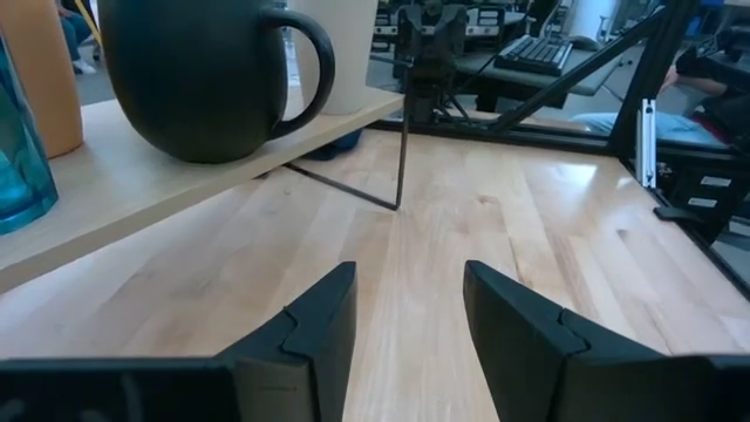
(1) what depth is the teal tumbler at
a: 11.6 cm b: 4.7 cm c: 7.4 cm d: 18.3 cm
Solution: d
(2) what depth is the black mug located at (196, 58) at
a: 7.0 cm b: 19.7 cm c: 14.0 cm d: 9.9 cm
Solution: b
(3) what depth is the handle at
a: 42.3 cm b: 10.6 cm c: 21.2 cm
Solution: c
(4) Check whether the black mug lies right of the TCP.
a: No b: Yes
Solution: a
